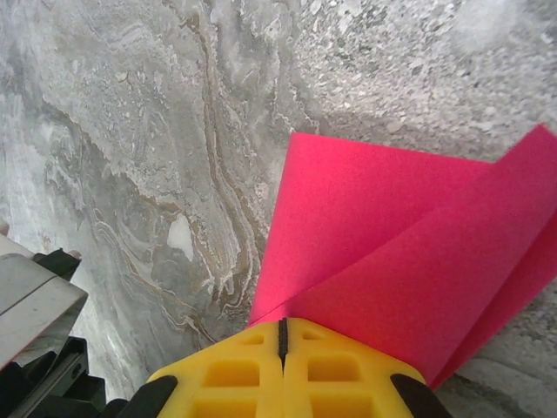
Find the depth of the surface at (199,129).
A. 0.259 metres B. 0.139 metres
B
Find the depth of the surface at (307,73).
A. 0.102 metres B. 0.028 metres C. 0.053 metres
A
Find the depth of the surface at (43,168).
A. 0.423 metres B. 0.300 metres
B
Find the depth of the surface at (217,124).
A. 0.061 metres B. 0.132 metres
B
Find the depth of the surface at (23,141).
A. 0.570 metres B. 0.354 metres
B
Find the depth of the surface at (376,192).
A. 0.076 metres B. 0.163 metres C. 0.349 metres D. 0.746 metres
A
